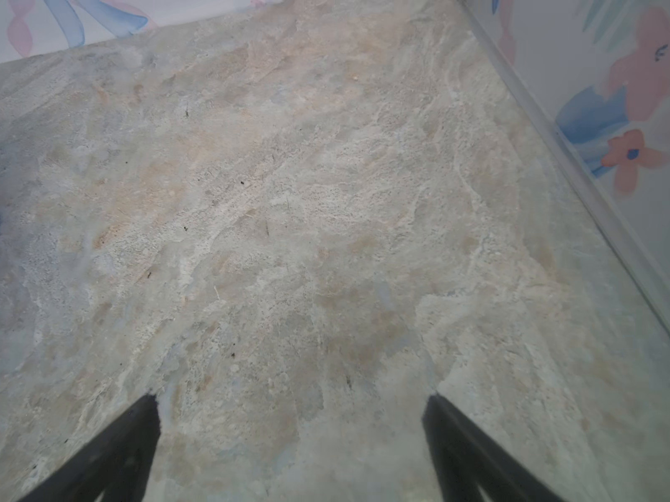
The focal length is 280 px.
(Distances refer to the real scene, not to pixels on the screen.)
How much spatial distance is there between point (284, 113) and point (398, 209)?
0.14 meters

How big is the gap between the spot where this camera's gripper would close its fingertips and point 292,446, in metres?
0.10

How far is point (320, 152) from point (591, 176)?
0.26 metres

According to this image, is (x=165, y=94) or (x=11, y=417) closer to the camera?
(x=11, y=417)

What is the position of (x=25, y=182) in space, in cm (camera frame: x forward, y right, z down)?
(23.6, -30.4, -6.4)

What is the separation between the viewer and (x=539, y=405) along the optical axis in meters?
0.18

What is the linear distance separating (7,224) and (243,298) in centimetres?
23.9

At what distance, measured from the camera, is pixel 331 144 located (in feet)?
0.85

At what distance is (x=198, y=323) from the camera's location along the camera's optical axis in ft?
0.63

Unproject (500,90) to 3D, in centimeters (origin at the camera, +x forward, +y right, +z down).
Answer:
(28.4, 14.9, -13.8)

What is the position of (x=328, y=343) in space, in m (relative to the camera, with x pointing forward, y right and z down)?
(0.192, -0.006, 0.059)

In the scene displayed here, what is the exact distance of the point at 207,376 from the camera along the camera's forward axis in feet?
0.59

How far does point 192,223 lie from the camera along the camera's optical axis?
223 mm

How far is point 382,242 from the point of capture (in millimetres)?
221

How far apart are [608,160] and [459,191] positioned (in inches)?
6.19

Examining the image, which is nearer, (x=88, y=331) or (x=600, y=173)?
(x=88, y=331)

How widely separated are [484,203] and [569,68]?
0.613 ft

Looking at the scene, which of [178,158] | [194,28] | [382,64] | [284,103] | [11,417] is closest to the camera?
[11,417]

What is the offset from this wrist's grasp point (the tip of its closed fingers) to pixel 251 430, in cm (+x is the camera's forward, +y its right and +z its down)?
(7.7, -3.8, 5.4)

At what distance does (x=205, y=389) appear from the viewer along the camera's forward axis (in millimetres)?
177

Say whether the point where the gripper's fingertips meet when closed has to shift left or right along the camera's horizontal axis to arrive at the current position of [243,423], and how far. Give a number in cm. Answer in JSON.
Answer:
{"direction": "left", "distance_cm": 4.3}

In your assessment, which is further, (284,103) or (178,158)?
(284,103)

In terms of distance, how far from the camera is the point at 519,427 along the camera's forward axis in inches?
7.03

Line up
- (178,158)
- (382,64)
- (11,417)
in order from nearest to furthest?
(11,417)
(178,158)
(382,64)

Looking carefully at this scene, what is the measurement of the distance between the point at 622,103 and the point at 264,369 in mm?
356

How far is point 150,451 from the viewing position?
0.269 feet

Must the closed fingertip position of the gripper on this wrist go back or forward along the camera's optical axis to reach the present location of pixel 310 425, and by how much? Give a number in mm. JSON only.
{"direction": "forward", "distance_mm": 80}
